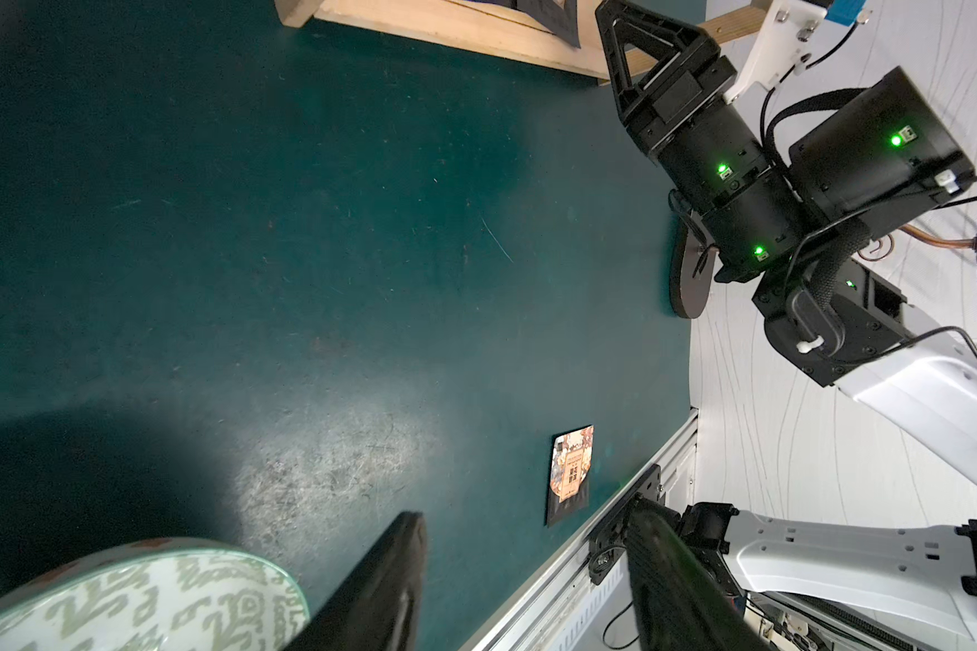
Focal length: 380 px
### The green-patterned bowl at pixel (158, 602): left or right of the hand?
Left

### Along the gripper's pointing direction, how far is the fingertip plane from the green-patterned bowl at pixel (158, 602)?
2.8 cm

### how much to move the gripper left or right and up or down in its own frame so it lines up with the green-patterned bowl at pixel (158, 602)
Left: 15.5 cm / down: 8.0 cm

